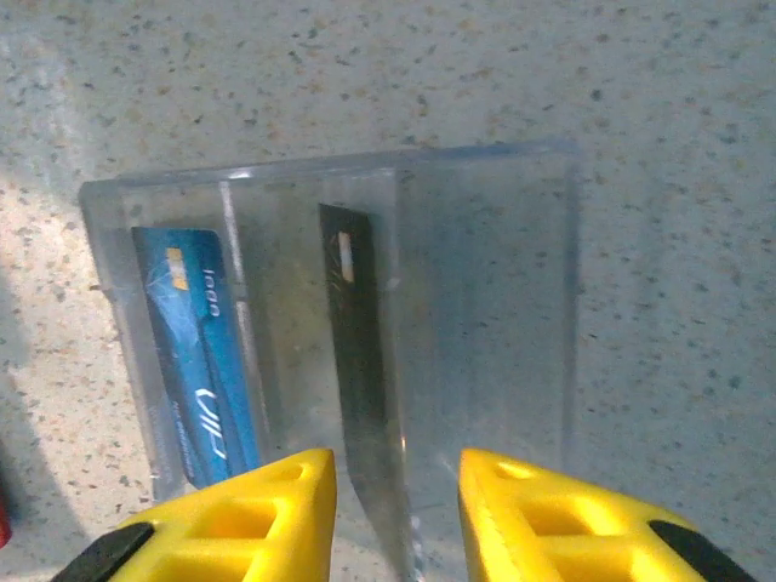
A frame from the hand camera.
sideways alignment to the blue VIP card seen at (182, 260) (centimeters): left by 5.3
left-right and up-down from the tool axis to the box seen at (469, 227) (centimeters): right by 2.3 / up by 2.6
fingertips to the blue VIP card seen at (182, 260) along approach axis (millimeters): 41
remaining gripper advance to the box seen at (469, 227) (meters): 0.075
